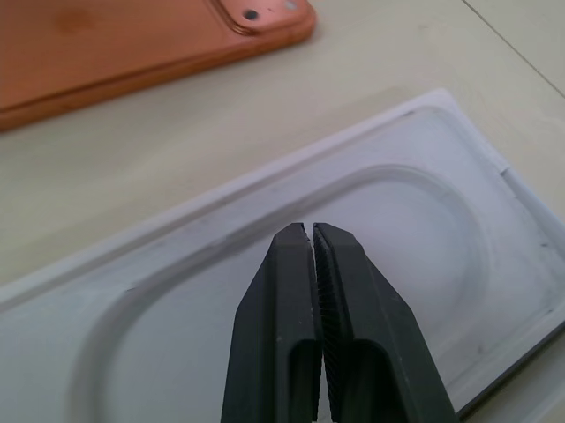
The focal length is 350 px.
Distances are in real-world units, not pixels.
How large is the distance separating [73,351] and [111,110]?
0.09 metres

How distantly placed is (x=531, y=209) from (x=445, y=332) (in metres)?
0.06

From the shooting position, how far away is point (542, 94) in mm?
179

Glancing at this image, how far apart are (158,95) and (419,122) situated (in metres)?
0.11

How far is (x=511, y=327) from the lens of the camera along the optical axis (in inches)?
4.39

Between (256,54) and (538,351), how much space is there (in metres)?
0.16

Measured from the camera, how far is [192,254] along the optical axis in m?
0.10

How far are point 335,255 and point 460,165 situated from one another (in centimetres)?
8.9

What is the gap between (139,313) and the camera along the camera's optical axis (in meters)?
0.09

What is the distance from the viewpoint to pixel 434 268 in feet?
0.38

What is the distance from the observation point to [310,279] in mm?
69

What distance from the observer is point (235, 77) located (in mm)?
154

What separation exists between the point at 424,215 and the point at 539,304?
0.155 ft

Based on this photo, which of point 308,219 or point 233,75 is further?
point 233,75

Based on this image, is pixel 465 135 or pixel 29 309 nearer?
pixel 29 309

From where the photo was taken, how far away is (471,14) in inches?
7.98

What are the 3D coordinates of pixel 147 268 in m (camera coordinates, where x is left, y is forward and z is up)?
(0.036, 0.095, -0.016)

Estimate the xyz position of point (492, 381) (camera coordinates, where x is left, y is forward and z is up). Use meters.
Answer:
(-0.065, 0.104, -0.051)

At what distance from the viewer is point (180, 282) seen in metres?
0.10

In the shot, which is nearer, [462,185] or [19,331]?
[19,331]

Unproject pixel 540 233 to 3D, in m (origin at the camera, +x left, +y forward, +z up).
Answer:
(-0.098, 0.128, -0.008)
